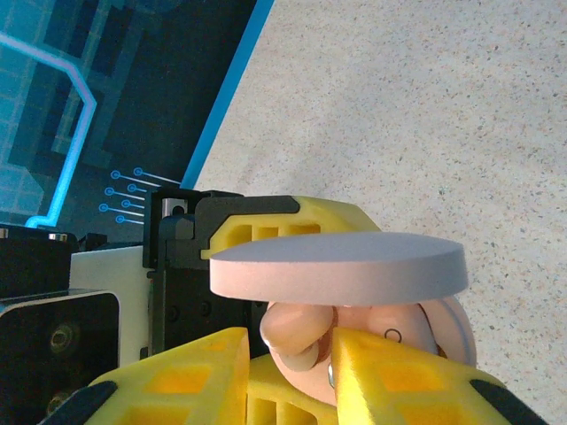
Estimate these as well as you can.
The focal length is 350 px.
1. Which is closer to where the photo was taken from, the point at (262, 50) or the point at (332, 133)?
The point at (332, 133)
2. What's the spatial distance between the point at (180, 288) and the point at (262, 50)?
59 cm
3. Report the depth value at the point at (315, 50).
53 cm
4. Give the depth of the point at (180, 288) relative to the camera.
15 cm
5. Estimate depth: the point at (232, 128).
65 cm
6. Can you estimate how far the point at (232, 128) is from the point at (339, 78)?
24 cm
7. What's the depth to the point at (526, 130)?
32 cm
